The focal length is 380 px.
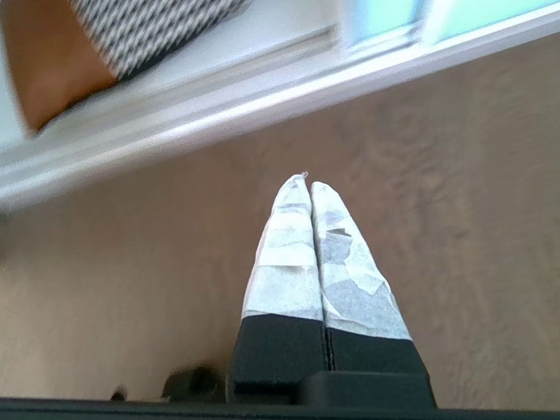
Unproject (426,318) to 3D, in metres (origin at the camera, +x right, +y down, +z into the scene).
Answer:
(0.254, 0.188, 0.653)

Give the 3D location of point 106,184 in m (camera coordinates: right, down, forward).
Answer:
(-0.367, -0.055, 0.784)

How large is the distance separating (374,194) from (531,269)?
28.2cm

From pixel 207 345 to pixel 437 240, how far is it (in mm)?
469

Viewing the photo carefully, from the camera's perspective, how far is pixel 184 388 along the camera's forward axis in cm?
61.3

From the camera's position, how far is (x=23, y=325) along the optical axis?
31.71 inches

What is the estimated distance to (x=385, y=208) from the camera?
674 mm

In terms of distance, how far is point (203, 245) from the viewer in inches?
29.02

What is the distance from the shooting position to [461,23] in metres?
0.541

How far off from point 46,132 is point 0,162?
0.407 ft

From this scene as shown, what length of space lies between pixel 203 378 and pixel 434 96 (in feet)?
2.129

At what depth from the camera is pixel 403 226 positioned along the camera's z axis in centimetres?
66.7

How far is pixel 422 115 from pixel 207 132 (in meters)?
0.389

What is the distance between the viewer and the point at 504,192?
63.7cm

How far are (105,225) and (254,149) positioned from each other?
35.6 centimetres

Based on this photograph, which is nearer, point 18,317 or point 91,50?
point 91,50

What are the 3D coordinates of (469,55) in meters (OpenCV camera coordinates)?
(0.321, -0.263, 0.640)

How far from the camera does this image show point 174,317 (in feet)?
2.434

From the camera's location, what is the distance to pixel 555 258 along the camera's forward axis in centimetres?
62.1
